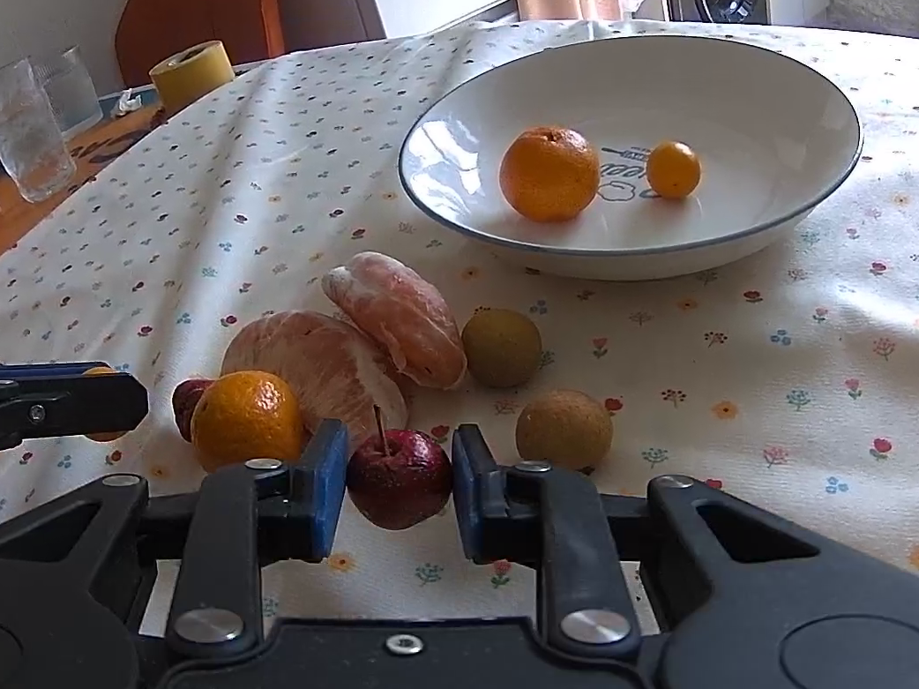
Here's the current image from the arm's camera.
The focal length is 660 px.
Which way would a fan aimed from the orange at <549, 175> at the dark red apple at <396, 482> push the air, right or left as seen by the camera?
left
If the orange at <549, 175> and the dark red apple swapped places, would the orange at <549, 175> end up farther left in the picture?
yes
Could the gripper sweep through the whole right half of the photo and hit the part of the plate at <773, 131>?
yes
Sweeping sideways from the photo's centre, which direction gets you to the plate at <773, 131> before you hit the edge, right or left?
right
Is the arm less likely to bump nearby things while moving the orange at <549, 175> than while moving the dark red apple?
no
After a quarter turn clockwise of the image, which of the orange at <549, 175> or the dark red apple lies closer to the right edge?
the orange
